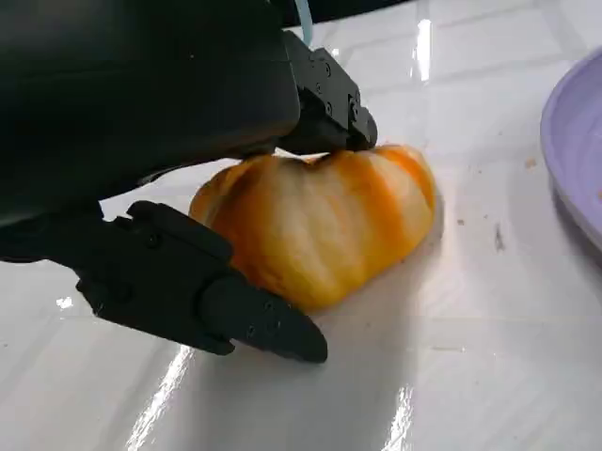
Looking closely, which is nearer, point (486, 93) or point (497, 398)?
point (497, 398)

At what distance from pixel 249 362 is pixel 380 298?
56mm

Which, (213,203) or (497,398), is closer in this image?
(497,398)

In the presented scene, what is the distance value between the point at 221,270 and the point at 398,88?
0.210 m

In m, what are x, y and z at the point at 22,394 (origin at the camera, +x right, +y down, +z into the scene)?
(-0.130, 0.077, 0.168)

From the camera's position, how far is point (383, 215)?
0.437 ft

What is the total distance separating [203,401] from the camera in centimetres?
13.6

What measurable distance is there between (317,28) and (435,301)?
0.370 m

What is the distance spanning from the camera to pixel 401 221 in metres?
0.136

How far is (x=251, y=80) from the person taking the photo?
7.7 centimetres

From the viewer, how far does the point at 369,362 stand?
126mm

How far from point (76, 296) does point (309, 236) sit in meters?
0.159

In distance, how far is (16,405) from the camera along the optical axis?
16.4 centimetres

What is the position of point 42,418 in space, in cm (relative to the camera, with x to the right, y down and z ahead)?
(-11.1, 8.1, 15.5)

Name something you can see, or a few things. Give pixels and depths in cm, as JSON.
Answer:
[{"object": "bread", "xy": [320, 225], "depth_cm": 12.5}]

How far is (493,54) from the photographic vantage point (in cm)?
24.6

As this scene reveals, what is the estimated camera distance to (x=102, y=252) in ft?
0.251

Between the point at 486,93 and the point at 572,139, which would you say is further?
the point at 486,93
